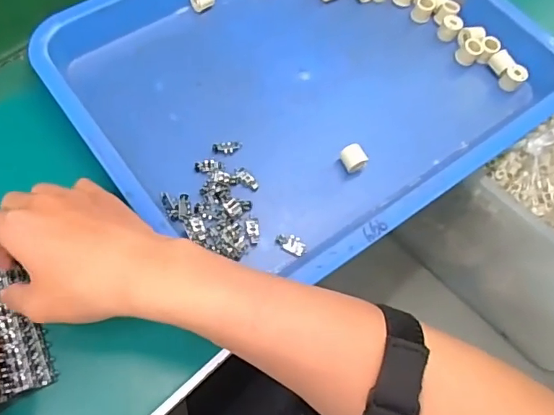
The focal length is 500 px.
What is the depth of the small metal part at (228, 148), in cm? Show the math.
Edges: (211, 150), (242, 146)
Actual span ≈ 2.7 cm
Span in pixels = √((242 - 211)² + (150 - 146)²) = 31 px
Distance from the camera = focal length · actual span / span in pixels = 500 · 2.7 / 31 = 43.5 cm
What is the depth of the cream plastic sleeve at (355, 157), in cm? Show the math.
Edges: (346, 146), (360, 171)
Actual span ≈ 2.6 cm
Span in pixels = √((360 - 346)² + (171 - 146)²) = 29 px
Distance from the camera = focal length · actual span / span in pixels = 500 · 2.6 / 29 = 44.8 cm
